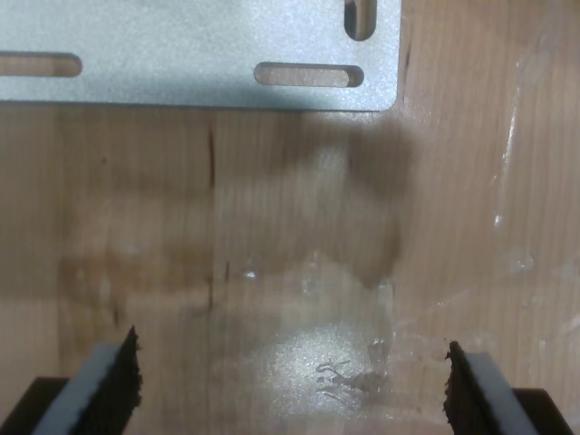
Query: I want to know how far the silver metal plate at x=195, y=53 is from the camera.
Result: 0.149 meters.
